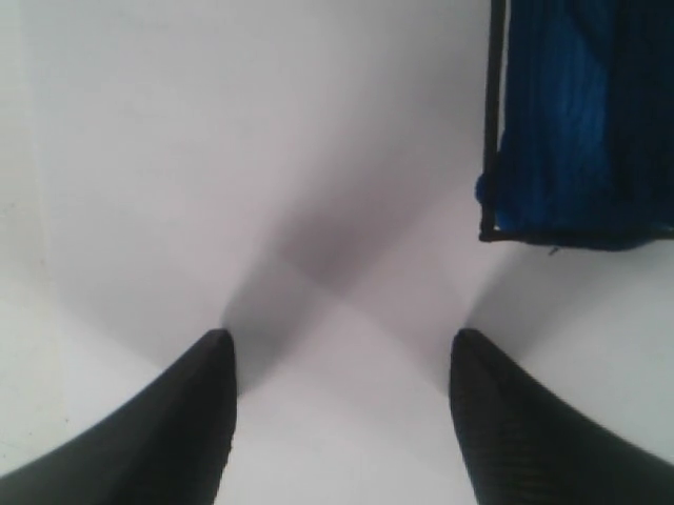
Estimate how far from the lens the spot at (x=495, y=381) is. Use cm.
9.3cm

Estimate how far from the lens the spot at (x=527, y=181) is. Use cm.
11.2cm

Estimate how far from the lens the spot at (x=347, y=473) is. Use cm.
12.6cm

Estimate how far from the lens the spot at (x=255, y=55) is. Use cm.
10.8cm

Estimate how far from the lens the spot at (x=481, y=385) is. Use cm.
10.0cm

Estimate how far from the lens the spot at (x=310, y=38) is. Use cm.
10.7cm

